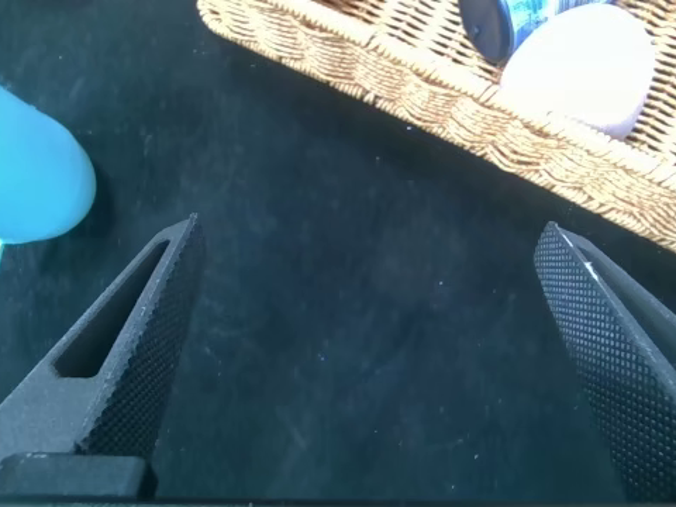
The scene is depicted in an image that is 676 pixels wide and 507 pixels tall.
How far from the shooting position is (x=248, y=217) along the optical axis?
0.869 ft

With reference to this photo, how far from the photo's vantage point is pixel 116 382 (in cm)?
7.7

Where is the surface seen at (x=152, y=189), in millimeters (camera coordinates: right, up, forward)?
(-111, 38, 273)

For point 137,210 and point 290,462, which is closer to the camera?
point 290,462

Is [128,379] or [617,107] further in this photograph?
[617,107]

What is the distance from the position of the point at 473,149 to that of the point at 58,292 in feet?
0.84

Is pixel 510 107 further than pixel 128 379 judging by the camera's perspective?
Yes

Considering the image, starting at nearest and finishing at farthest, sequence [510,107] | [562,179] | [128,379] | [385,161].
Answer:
[128,379] < [510,107] < [562,179] < [385,161]

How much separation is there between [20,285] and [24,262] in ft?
0.04

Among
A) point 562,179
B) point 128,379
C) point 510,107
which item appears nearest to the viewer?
point 128,379

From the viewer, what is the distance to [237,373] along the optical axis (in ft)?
0.83

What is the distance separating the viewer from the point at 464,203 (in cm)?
25.5

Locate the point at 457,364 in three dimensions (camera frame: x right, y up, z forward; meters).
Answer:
(0.063, -0.059, 0.243)

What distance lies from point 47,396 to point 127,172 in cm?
22.9

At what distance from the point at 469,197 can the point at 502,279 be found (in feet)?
0.16

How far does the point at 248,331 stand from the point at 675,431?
0.690ft

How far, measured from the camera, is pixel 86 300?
0.877ft

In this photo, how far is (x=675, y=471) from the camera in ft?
0.24

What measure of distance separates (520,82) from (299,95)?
0.406 ft

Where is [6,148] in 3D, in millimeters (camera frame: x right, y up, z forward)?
(-146, 46, 199)

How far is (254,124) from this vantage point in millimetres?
273

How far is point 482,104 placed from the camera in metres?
0.20

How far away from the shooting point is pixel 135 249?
0.27 m
